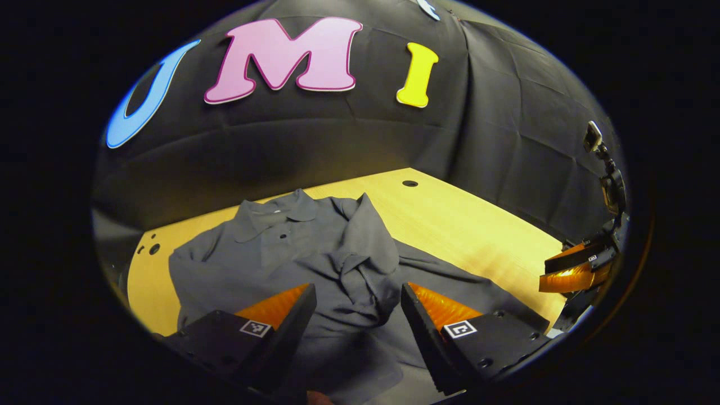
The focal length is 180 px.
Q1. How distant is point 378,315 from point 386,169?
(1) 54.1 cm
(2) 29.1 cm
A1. 1

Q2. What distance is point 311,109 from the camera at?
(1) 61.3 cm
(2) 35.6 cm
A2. 2

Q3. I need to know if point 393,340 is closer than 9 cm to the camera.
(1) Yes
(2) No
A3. 2

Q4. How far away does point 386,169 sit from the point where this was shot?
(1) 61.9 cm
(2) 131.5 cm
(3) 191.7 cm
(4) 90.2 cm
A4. 1

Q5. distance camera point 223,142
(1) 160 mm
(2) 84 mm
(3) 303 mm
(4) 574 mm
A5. 3

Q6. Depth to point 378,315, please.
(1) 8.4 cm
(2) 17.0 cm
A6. 2

